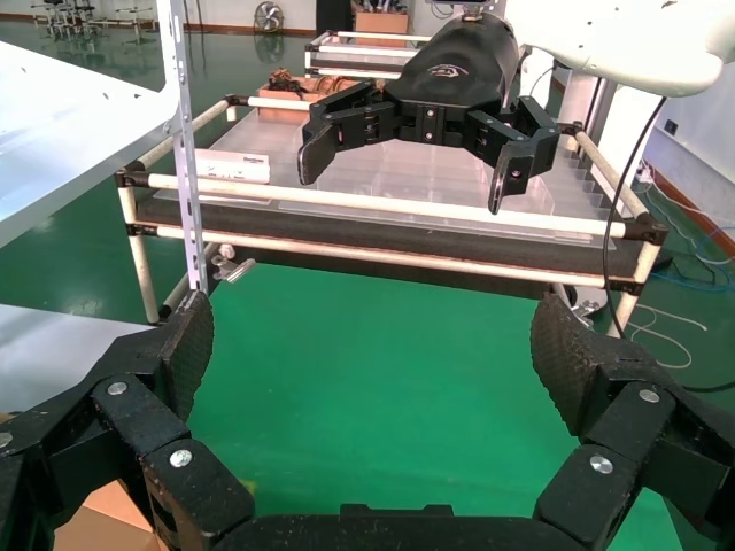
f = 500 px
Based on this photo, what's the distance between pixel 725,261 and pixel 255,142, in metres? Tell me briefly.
Around 2.237 m.
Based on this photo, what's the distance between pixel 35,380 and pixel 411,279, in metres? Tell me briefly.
Around 0.693 m.
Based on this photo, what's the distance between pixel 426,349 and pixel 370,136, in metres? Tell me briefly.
Around 0.459 m.
